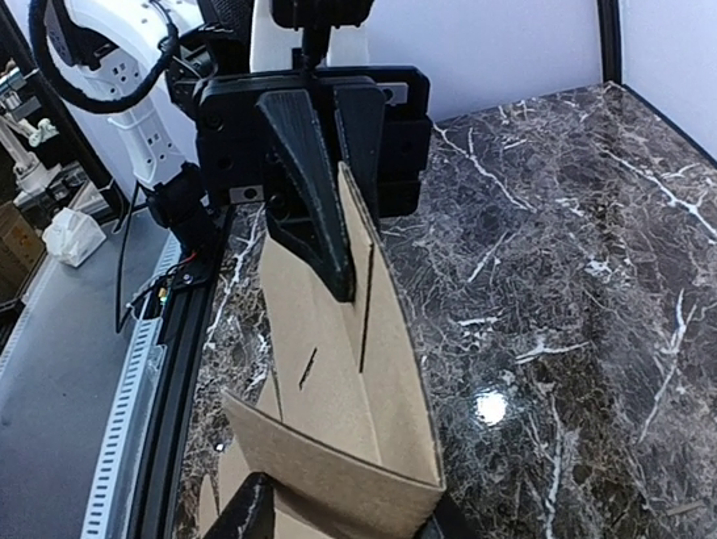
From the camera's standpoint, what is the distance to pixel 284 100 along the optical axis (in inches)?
6.08

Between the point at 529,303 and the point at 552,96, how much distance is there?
45.3cm

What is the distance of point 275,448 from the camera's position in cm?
8.4

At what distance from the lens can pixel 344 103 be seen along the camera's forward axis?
0.516 ft

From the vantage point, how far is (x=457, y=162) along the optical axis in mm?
632

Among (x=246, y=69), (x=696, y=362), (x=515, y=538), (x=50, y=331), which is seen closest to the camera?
(x=246, y=69)

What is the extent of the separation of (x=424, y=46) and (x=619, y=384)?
0.600 meters

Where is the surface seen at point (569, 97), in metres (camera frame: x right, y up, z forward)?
(0.361, 0.289, 0.673)

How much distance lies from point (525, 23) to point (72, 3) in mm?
683

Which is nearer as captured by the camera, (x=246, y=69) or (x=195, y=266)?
(x=246, y=69)

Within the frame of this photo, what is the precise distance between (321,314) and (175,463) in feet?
1.105

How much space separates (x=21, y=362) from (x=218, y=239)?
1.392 feet

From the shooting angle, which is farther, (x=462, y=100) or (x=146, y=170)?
(x=462, y=100)

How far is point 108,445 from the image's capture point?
446mm

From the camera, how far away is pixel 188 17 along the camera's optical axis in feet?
0.930

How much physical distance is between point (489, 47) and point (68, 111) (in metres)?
0.784

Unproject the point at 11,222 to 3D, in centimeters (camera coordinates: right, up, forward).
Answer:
(-222.2, 29.4, 227.9)

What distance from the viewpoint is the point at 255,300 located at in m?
0.550

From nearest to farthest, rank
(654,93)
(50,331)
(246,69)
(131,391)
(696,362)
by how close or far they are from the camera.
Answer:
(246,69) < (696,362) < (131,391) < (654,93) < (50,331)

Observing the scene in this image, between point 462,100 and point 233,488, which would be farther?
point 462,100

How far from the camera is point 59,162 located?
3.987 feet

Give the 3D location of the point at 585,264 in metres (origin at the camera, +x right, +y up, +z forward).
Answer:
(0.240, 0.004, 0.437)

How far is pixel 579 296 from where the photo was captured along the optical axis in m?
0.413
